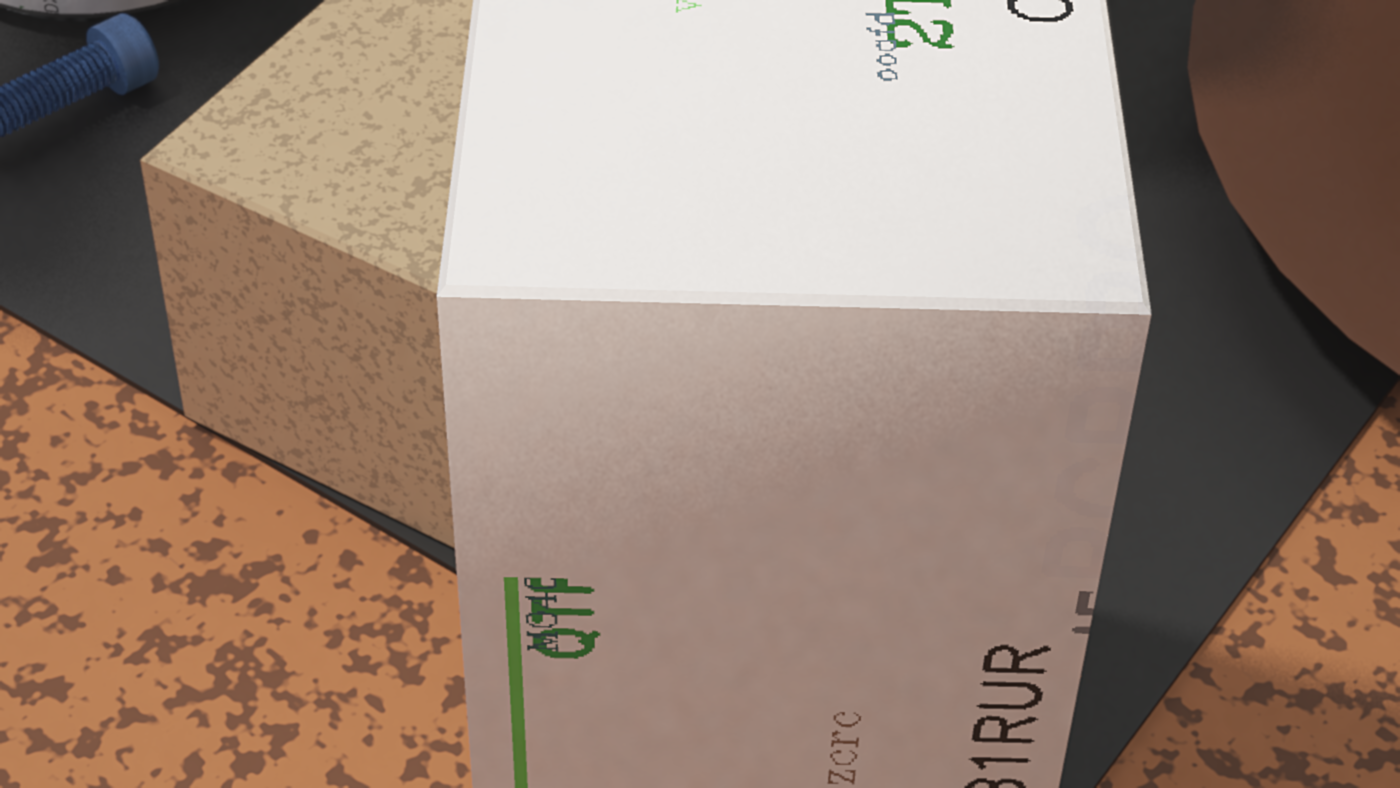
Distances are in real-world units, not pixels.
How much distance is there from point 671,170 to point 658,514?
0.116ft

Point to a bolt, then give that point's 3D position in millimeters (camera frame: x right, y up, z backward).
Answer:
(82, 73), at (-104, 54, -450)

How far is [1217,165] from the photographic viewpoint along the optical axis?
427mm

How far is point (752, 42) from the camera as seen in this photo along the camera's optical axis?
273 mm

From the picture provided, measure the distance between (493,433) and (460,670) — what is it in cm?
12.1

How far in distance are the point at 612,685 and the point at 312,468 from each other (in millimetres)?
118

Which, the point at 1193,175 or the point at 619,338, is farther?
the point at 1193,175

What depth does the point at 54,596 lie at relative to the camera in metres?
0.383

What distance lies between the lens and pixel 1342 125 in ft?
1.455

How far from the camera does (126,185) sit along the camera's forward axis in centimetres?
44.3

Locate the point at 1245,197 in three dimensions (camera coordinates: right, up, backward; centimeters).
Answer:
(8.6, 3.1, -42.2)

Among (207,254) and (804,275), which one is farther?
(207,254)

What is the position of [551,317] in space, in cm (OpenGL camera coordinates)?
(-1.4, 0.7, -24.9)

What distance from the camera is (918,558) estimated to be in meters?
0.273

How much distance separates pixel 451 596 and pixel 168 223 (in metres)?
0.067

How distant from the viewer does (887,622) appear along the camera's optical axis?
28.0 cm

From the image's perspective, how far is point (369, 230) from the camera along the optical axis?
0.358 metres

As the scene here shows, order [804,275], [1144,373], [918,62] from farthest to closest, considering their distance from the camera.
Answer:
[1144,373] → [918,62] → [804,275]
